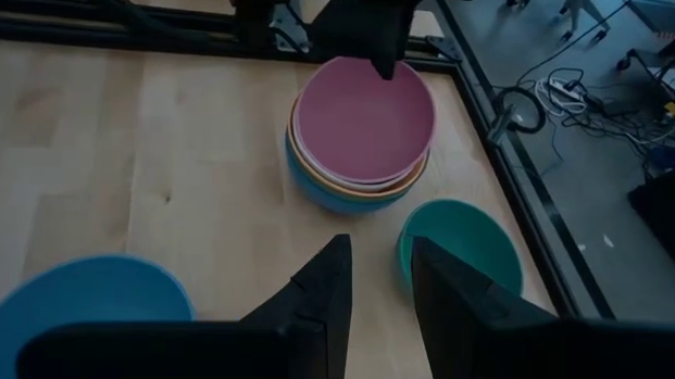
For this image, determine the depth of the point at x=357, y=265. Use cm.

43.1 cm.

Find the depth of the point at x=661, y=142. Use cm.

207.8 cm.

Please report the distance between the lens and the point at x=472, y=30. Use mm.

2268 mm.

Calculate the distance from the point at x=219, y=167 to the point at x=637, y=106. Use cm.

280.1 cm.

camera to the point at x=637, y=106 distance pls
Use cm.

224.5 cm.

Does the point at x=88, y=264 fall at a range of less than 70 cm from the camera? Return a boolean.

True

